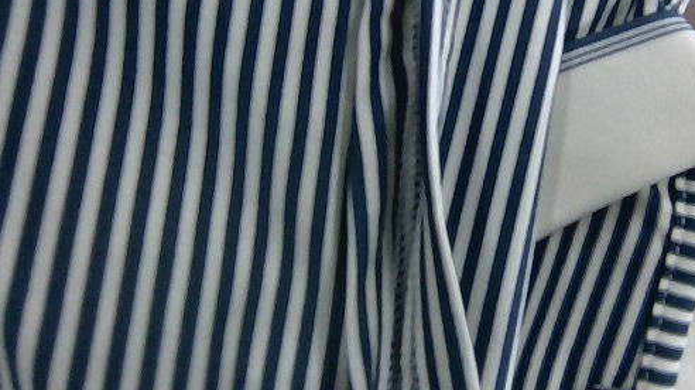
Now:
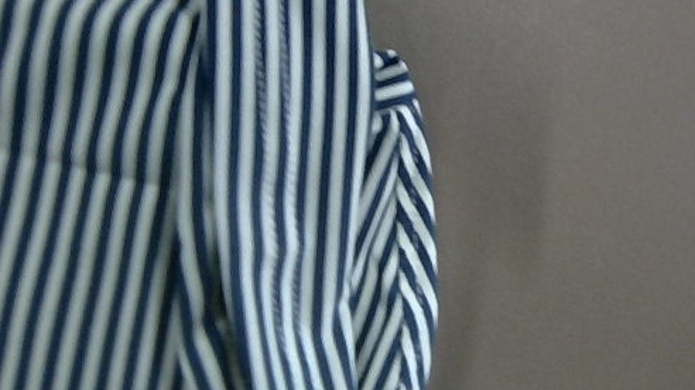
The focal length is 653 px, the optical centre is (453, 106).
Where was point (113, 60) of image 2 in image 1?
out of view
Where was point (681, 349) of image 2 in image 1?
out of view
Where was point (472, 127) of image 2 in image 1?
out of view
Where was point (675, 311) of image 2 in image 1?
out of view
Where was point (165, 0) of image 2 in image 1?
out of view
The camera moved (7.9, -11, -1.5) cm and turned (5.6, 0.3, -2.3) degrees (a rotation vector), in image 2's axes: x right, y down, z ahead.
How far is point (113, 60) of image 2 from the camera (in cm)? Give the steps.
In image 1: out of view, so can't triangulate
Depth by eye ≈ 17.4 cm
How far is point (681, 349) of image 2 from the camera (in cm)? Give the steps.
In image 1: out of view, so can't triangulate
Depth by eye ≈ 22.3 cm
